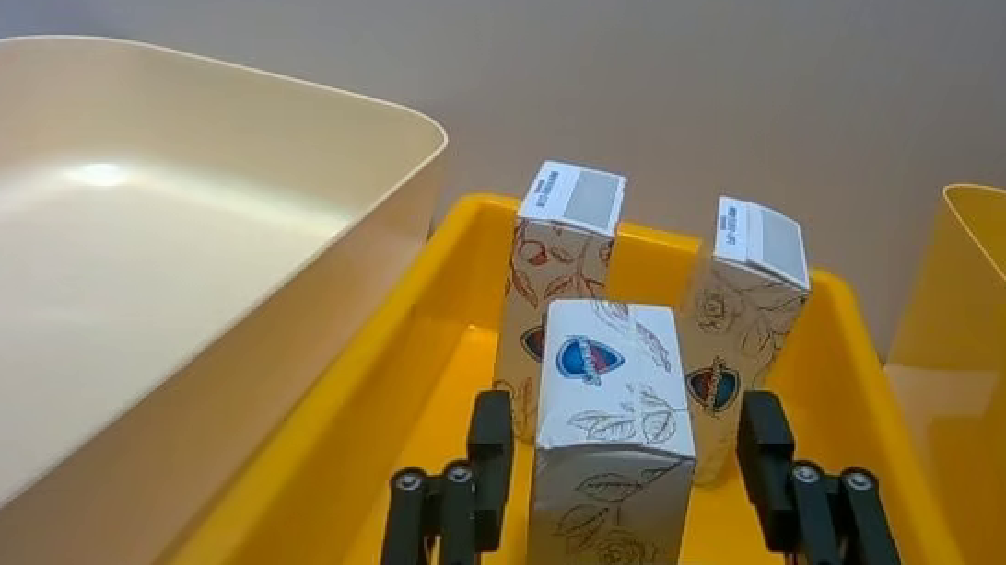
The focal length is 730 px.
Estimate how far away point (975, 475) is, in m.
0.237
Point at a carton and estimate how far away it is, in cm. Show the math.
Location: (614, 444)
Endpoints: (536, 436), (694, 449)
Size in the image = √((694 - 536)² + (449 - 436)²) = 159 px
Actual size ≈ 3.3 cm
Distance from the camera = focal length · actual size / size in the image = 730 · 3.3 / 159 = 15.2 cm
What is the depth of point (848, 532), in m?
0.141
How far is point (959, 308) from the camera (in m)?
0.276
